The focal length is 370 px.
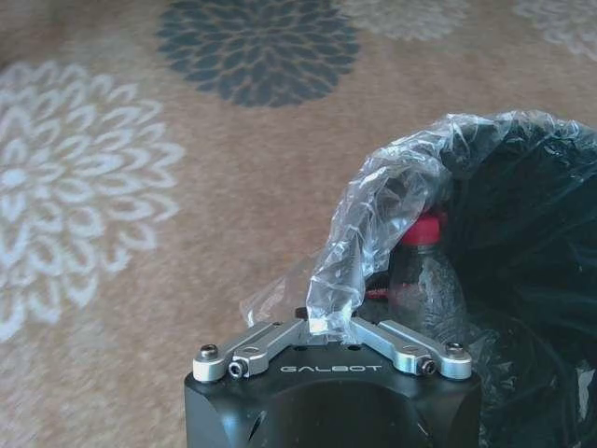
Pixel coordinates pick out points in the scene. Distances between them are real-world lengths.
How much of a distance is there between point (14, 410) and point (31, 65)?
0.517 meters

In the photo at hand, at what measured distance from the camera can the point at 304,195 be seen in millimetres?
544

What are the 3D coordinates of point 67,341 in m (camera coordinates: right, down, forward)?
(-0.269, 0.130, 0.421)

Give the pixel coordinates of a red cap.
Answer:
(423, 231)

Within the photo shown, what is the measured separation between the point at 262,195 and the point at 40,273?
0.298m

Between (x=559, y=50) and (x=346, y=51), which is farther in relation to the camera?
(x=559, y=50)

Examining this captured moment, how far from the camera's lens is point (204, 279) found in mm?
472

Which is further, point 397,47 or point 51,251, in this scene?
point 397,47

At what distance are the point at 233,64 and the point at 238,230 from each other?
0.322m

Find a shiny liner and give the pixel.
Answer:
(532, 233)

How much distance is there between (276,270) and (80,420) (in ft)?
0.891

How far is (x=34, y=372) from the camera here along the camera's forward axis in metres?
0.402

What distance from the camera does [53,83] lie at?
579 millimetres

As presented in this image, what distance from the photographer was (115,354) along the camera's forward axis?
421 mm

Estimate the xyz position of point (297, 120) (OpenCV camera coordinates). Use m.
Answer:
(-0.005, -0.178, 0.606)

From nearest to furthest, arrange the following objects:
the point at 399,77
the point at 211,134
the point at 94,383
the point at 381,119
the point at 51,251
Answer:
the point at 94,383, the point at 51,251, the point at 211,134, the point at 381,119, the point at 399,77

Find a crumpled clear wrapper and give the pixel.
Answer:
[373,224]

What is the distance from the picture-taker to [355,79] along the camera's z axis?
2.176 feet

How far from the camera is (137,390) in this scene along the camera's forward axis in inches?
16.03

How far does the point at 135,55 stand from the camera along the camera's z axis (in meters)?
0.626
